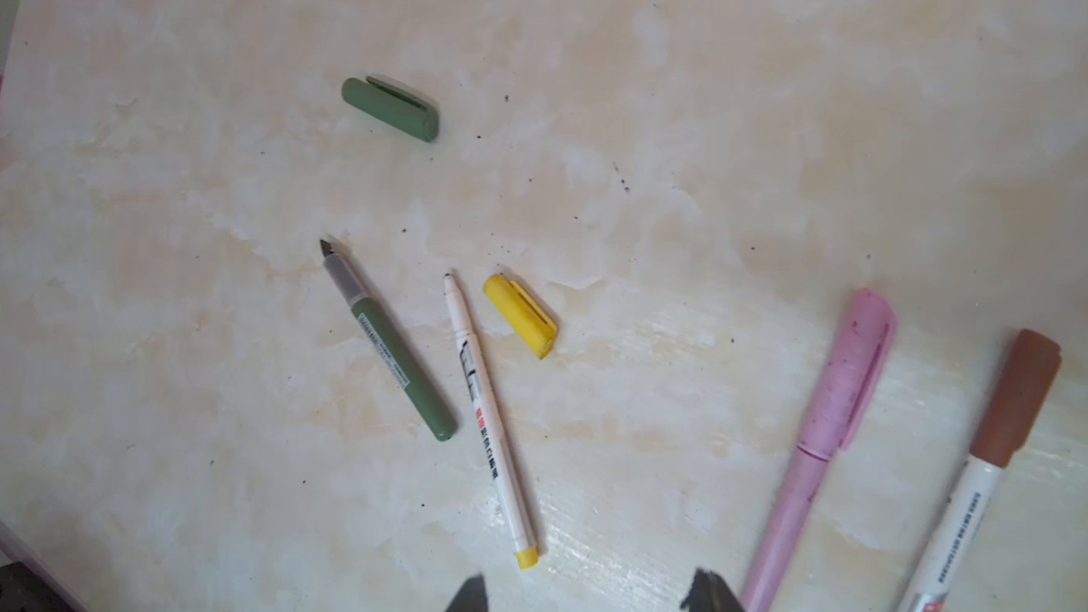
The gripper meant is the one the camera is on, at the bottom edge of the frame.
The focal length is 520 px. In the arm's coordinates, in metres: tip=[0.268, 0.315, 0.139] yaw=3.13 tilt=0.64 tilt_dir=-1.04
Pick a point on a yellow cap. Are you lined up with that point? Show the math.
Yellow cap: at (513, 300)
Where the gripper would land, going straight down: (693, 461)
Offset right in the image: about -0.078 m
Offset up in the image: about 0.064 m
Image right, in the arm's axes = (cos(yaw), sin(yaw)) = (cos(3.13), sin(3.13)) = (-1.000, 0.012)
Image up, in the arm's axes = (-sin(yaw), cos(yaw)) = (-0.012, -1.000)
Move = offset right * image right + offset up * image up = -0.078 * (-1.000, 0.012) + 0.064 * (-0.012, -1.000) = (0.077, -0.065) m
Goal = tip + move = (0.268, 0.315) + (0.077, -0.065) = (0.345, 0.250) m
Distance to move = sqrt(0.077^2 + (-0.065)^2) = 0.101 m
Lined up (within 0.02 m)? 0.101 >= 0.02, so no
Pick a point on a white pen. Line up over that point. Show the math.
White pen: at (471, 360)
Where the gripper would land, going straight down: (693, 461)
Offset right in the image: about -0.099 m
Offset up in the image: about 0.039 m
Image right, in the arm's axes = (cos(yaw), sin(yaw)) = (cos(3.13), sin(3.13)) = (-1.000, 0.012)
Image up, in the arm's axes = (-sin(yaw), cos(yaw)) = (-0.012, -1.000)
Move = offset right * image right + offset up * image up = -0.099 * (-1.000, 0.012) + 0.039 * (-0.012, -1.000) = (0.099, -0.040) m
Goal = tip + move = (0.268, 0.315) + (0.099, -0.040) = (0.367, 0.275) m
Distance to move = sqrt(0.099^2 + (-0.040)^2) = 0.107 m
Lined up before moving (within 0.02 m)? 0.107 >= 0.02, so no
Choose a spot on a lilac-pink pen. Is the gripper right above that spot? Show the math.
Lilac-pink pen: at (866, 332)
Where the gripper would land, going straight down: (693, 461)
Offset right in the image: about 0.062 m
Offset up in the image: about 0.048 m
Image right, in the arm's axes = (cos(yaw), sin(yaw)) = (cos(3.13), sin(3.13)) = (-1.000, 0.012)
Image up, in the arm's axes = (-sin(yaw), cos(yaw)) = (-0.012, -1.000)
Move = offset right * image right + offset up * image up = 0.062 * (-1.000, 0.012) + 0.048 * (-0.012, -1.000) = (-0.063, -0.047) m
Goal = tip + move = (0.268, 0.315) + (-0.063, -0.047) = (0.205, 0.268) m
Distance to move = sqrt((-0.063)^2 + (-0.047)^2) = 0.079 m
Lined up (within 0.02 m)? 0.079 >= 0.02, so no
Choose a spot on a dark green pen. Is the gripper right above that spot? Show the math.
Dark green pen: at (369, 313)
Where the gripper would land, going straight down: (693, 461)
Offset right in the image: about -0.159 m
Offset up in the image: about 0.061 m
Image right, in the arm's axes = (cos(yaw), sin(yaw)) = (cos(3.13), sin(3.13)) = (-1.000, 0.012)
Image up, in the arm's axes = (-sin(yaw), cos(yaw)) = (-0.012, -1.000)
Move = offset right * image right + offset up * image up = -0.159 * (-1.000, 0.012) + 0.061 * (-0.012, -1.000) = (0.158, -0.063) m
Goal = tip + move = (0.268, 0.315) + (0.158, -0.063) = (0.426, 0.252) m
Distance to move = sqrt(0.158^2 + (-0.063)^2) = 0.170 m
Lined up (within 0.02 m)? 0.170 >= 0.02, so no
